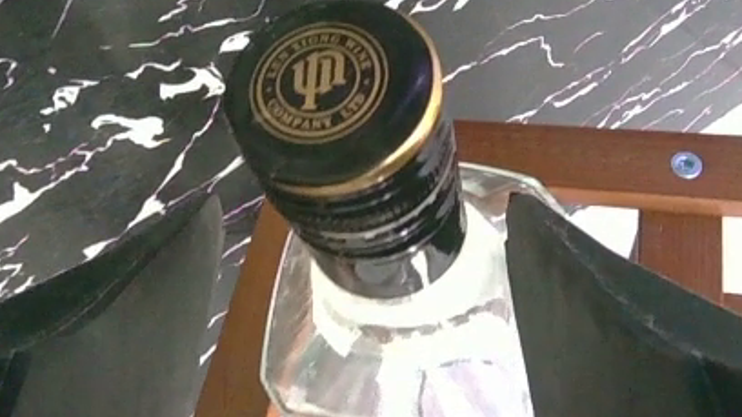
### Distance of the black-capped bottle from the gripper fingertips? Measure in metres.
Estimated at 0.037 m.

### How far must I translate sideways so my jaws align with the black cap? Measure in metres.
Maybe 0.002 m left.

